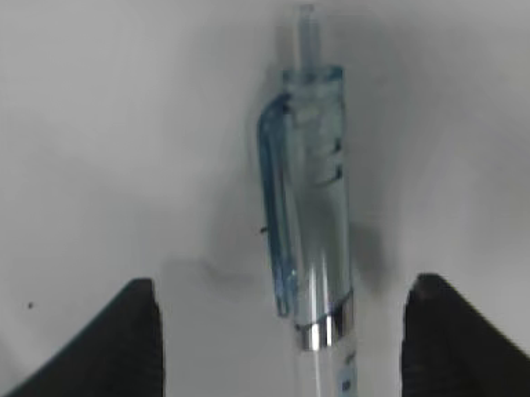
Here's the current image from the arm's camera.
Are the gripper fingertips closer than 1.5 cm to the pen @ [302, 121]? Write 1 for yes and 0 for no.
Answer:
0
